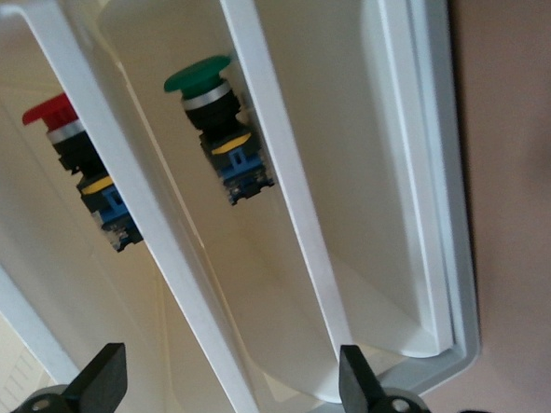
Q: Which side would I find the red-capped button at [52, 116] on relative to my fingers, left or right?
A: Left
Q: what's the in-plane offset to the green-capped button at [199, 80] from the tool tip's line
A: Left by 1.8 cm and up by 13.5 cm
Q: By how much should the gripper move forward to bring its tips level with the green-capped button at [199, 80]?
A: ~3.1 cm
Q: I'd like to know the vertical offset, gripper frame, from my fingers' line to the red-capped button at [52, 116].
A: Up by 11.1 cm
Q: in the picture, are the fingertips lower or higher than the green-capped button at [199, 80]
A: Lower
